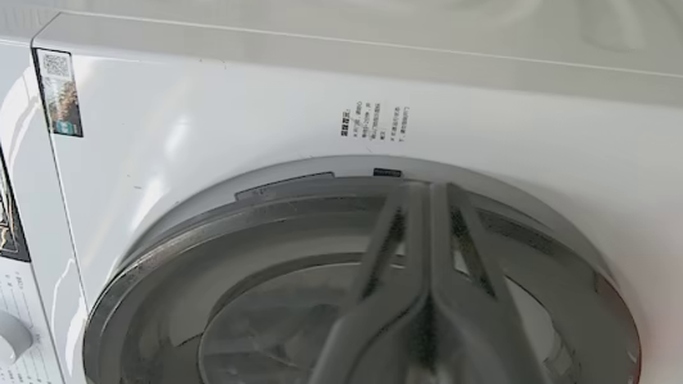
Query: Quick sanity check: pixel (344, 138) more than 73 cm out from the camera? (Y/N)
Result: N
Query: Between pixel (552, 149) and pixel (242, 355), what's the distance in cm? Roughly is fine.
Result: 35 cm
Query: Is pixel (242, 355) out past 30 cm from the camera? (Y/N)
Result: Y
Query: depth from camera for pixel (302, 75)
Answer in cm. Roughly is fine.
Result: 44 cm
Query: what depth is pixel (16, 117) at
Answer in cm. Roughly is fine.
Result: 48 cm
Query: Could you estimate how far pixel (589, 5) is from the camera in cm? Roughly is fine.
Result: 59 cm
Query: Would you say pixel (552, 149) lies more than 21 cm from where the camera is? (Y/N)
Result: Y
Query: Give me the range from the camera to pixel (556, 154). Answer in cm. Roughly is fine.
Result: 46 cm
